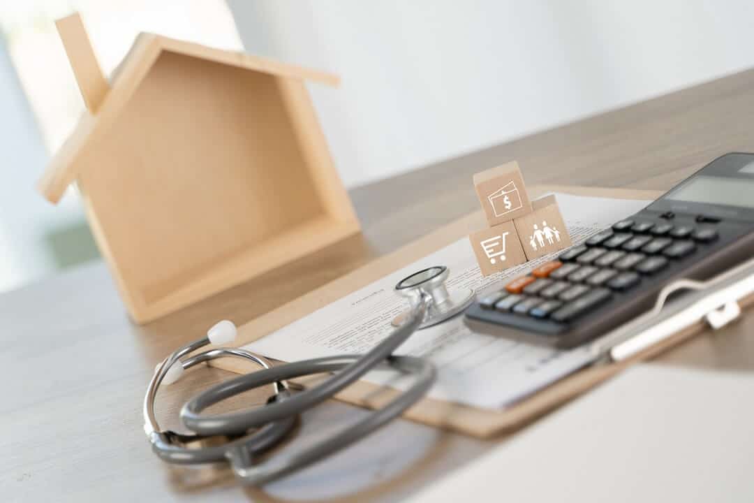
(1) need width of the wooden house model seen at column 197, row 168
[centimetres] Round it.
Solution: Roughly 25 cm.
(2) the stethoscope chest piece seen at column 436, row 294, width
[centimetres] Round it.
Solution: Roughly 5 cm.
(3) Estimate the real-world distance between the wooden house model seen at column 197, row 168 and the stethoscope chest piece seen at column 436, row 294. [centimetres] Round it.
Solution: Roughly 45 cm.
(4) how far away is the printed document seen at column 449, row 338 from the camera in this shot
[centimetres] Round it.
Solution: Roughly 78 cm.
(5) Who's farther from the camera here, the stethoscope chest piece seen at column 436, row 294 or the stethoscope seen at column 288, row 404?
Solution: The stethoscope chest piece.
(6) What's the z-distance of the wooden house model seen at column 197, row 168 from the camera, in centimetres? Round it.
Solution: Roughly 122 cm.
